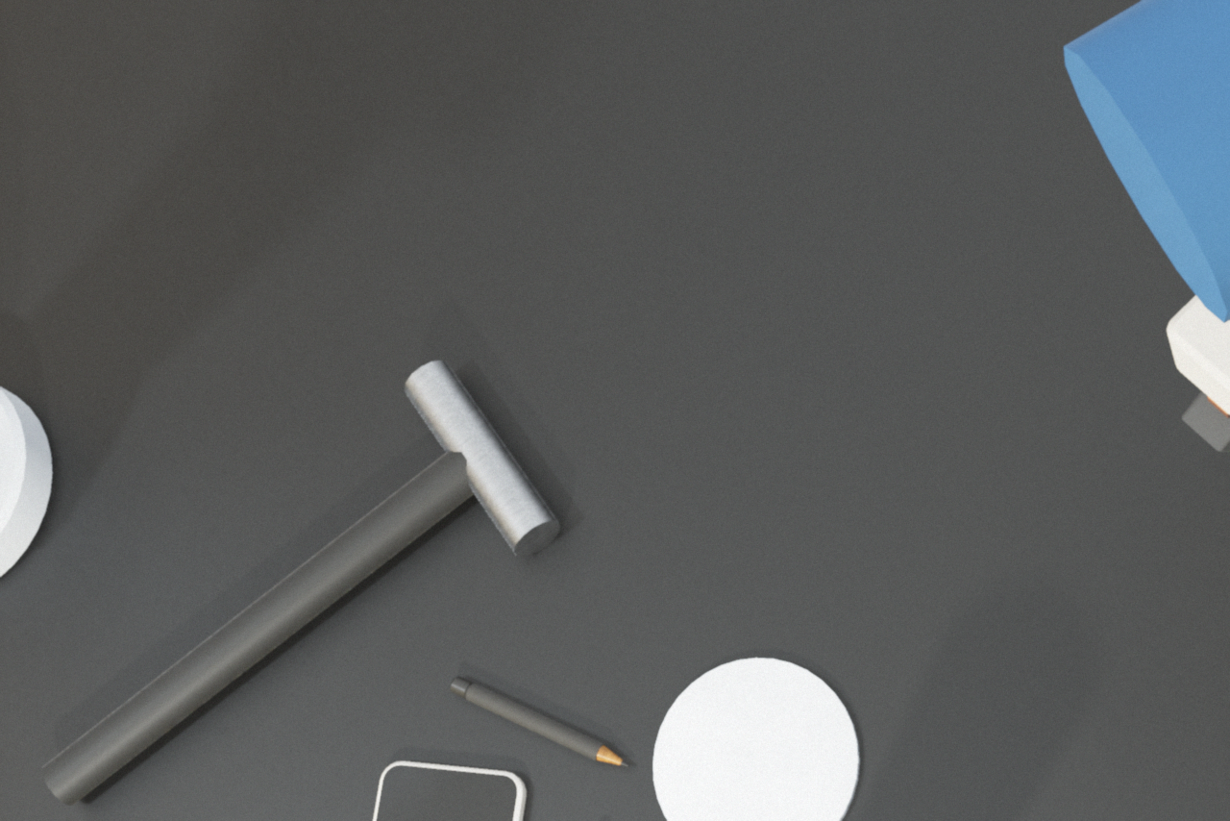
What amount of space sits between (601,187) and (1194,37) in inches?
23.02

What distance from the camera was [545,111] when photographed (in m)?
1.269

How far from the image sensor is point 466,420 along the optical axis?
1.196 m

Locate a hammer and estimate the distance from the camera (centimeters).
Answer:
(326, 578), 119.3 centimeters

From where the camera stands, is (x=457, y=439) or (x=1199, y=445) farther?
(x=457, y=439)

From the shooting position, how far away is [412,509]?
1190 millimetres

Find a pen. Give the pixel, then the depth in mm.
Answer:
[533, 721], 1150 mm

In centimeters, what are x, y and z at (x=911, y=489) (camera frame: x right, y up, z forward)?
(14.2, -3.8, 113.8)

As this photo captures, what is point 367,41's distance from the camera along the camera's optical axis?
4.326 ft

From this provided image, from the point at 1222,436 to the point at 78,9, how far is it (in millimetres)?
774

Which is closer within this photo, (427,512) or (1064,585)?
(1064,585)

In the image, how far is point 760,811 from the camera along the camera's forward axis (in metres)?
1.106

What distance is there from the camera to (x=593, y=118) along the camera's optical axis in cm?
125.8

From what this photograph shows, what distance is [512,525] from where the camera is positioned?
116.9 centimetres

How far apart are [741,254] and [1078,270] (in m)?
0.170

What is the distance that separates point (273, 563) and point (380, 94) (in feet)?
0.876

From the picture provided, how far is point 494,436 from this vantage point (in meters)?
1.194

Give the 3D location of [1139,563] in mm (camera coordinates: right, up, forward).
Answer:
(241, -70, 1092)
